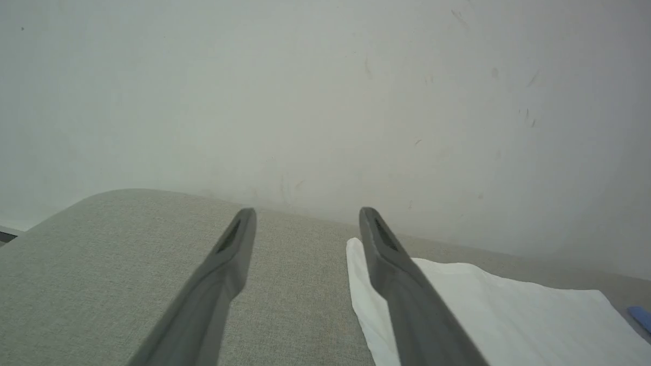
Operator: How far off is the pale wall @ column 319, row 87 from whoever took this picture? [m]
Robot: 0.461m
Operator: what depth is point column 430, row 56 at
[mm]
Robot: 423mm
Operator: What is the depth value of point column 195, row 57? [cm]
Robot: 45.5cm
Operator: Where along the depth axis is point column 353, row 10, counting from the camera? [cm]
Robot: 40.3cm
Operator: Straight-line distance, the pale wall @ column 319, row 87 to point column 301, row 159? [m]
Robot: 0.144m
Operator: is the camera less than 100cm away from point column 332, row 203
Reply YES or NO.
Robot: YES
